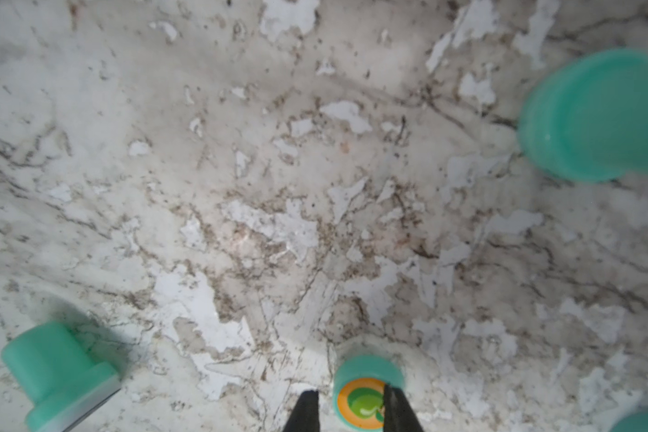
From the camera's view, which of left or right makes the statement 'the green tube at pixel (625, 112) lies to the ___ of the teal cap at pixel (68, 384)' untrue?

Left.

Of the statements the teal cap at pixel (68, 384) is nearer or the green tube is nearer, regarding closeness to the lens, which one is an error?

The teal cap is nearer.

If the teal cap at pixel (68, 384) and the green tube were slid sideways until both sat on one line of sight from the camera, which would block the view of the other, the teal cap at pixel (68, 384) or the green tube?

The green tube.

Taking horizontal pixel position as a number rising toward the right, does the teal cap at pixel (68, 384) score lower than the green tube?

Yes.

